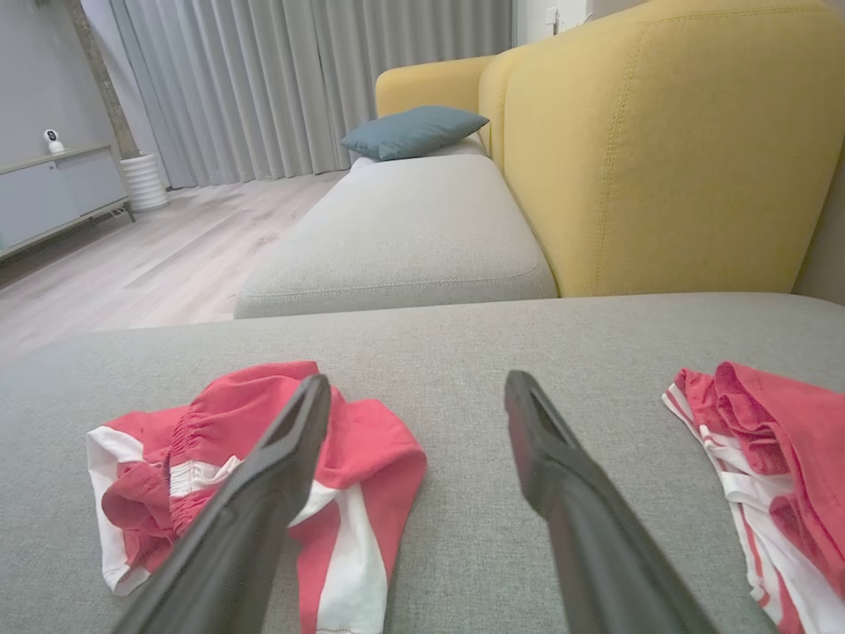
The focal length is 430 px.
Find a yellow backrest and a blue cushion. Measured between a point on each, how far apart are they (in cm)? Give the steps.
Yellow backrest: at (675, 115), depth: about 49.3 cm
Blue cushion: at (405, 135), depth: about 163.1 cm
Offset across the image: about 63.8 cm
Depth offset = 163.1 - 49.3 = 113.8 cm
Total distance = sqrt(offset across the image^2 + depth offset^2) = sqrt(63.8^2 + 113.8^2) = 130.5 cm
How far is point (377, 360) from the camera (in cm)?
42.2
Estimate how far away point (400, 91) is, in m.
2.61
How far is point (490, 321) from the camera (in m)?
0.48
